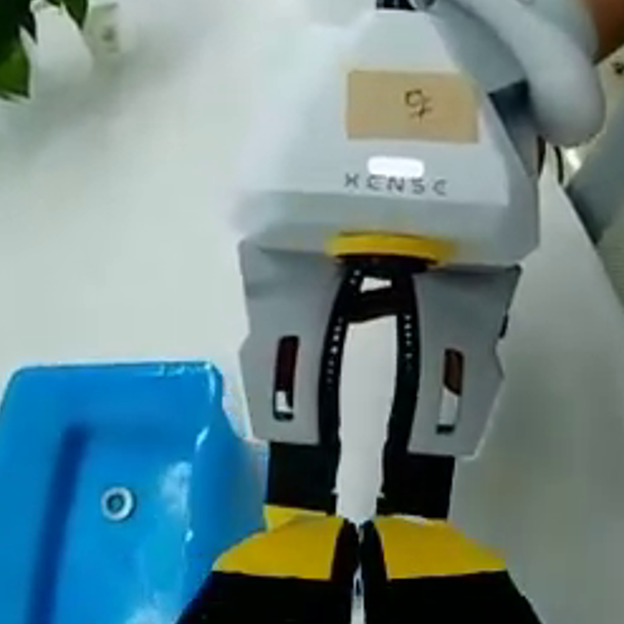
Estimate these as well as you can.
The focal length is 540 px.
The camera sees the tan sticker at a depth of 9.7 cm.
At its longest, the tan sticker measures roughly 2.5 cm.
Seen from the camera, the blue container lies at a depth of 24.6 cm.
